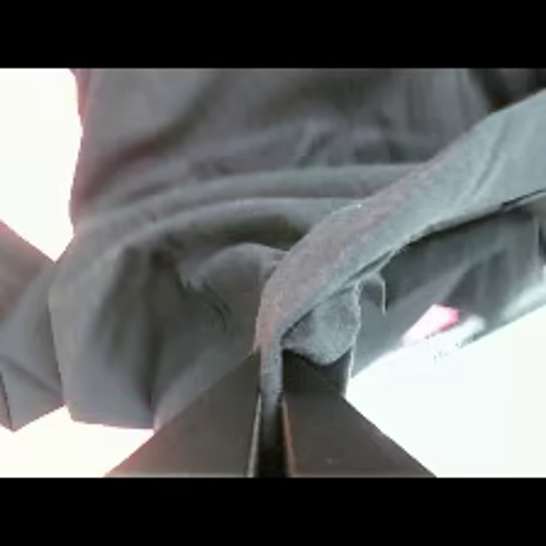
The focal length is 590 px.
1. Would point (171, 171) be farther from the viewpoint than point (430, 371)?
No.
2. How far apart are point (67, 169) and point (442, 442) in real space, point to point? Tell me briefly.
Best guess: 13.7 inches.
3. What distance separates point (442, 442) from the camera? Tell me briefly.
Roughly 18.4 inches.
